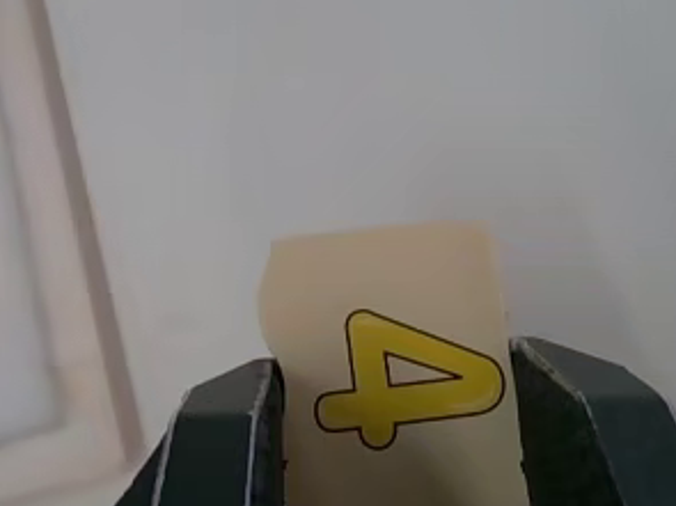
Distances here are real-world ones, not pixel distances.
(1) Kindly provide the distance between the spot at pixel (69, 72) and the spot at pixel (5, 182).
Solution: 2.5 centimetres
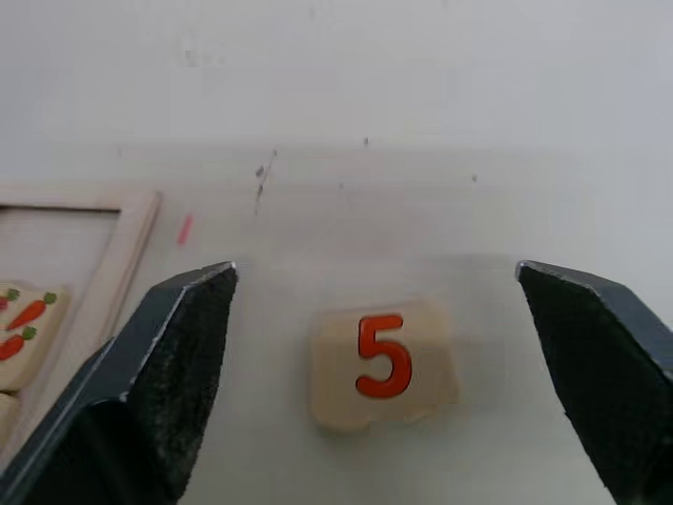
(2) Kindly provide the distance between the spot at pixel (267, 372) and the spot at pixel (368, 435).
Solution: 2.9 centimetres
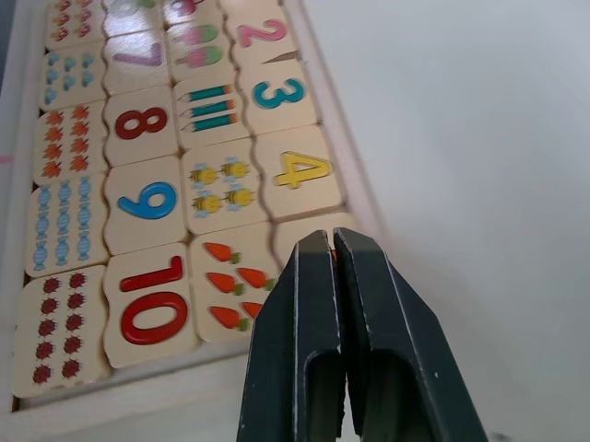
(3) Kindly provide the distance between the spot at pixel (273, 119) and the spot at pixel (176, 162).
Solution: 4.1 centimetres
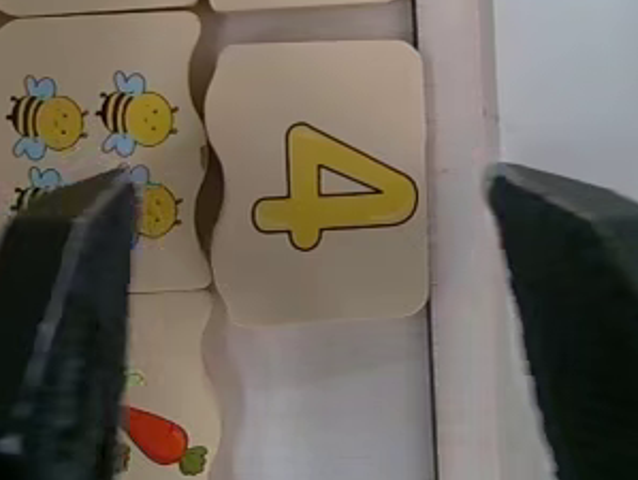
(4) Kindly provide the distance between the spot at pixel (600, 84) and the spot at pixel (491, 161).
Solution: 1.8 centimetres
